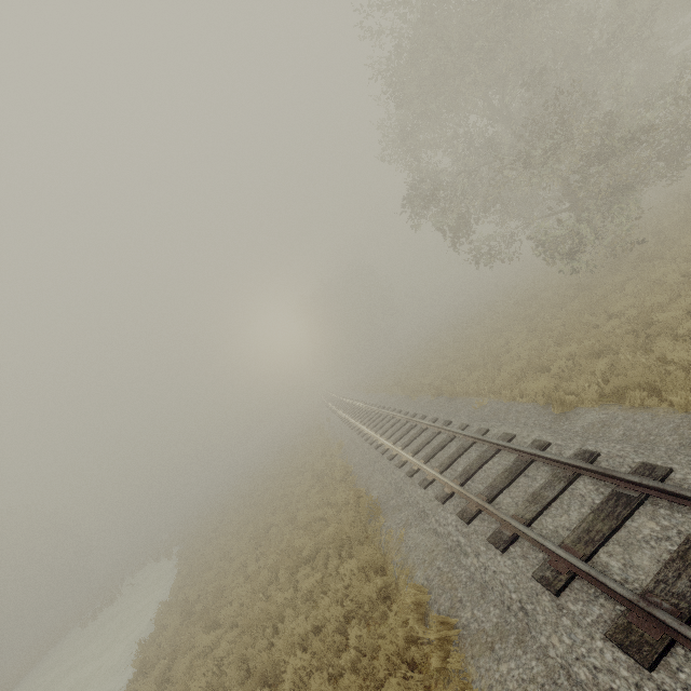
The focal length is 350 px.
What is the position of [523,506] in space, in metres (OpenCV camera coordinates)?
(3.22, 2.92, 6.26)

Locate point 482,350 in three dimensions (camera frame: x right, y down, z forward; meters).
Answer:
(7.73, 0.27, 19.55)

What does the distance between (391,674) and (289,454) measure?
28694mm

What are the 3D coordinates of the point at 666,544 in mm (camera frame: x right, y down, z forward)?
(3897, 2417, 4191)

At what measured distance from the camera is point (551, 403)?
31.4 ft

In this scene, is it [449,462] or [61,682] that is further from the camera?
[61,682]

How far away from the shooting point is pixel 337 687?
6098 millimetres

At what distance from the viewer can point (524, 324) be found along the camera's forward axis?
1822 centimetres

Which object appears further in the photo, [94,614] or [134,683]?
[94,614]

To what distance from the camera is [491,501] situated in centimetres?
704

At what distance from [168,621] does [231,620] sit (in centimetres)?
571

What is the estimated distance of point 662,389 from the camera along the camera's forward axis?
689 cm

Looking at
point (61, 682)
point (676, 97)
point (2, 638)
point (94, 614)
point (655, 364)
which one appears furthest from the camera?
point (2, 638)

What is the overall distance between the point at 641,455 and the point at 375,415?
1653 cm

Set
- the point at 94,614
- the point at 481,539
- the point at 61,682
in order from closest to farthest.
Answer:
the point at 481,539 → the point at 61,682 → the point at 94,614

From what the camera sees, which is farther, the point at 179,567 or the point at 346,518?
the point at 179,567

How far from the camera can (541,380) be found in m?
9.49

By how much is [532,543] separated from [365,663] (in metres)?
3.85

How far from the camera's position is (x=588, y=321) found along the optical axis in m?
12.7
